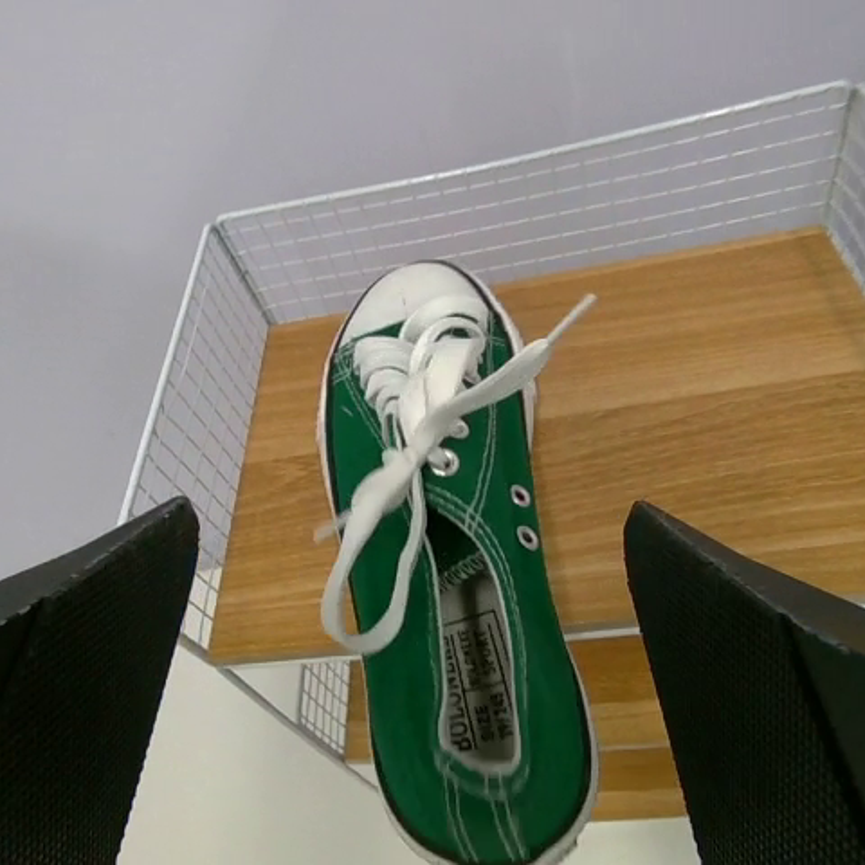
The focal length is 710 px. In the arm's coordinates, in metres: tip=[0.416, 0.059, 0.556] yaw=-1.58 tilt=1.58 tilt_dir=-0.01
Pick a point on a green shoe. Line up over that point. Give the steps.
Green shoe: pixel (480, 712)
Going straight down, the gripper lands at: (470, 641)
Error right in the picture ≈ 0.001 m
Error up in the picture ≈ -0.018 m
Picture right, in the arm's axes = (cos(yaw), sin(yaw)) = (cos(-1.58), sin(-1.58)) = (-0.009, -1.000)
Picture up, in the arm's axes = (-sin(yaw), cos(yaw)) = (1.000, -0.009)
Move = error right * picture right + error up * picture up = 0.001 * (-0.009, -1.000) + (-0.018) * (1.000, -0.009) = (-0.018, -0.001) m
New position = tip + move = (0.416, 0.059) + (-0.018, -0.001) = (0.398, 0.058) m
Distance to move = sqrt((-0.018)^2 + (-0.001)^2) = 0.018 m
Lined up already (within 0.02 m)? 0.018 < 0.02, so yes
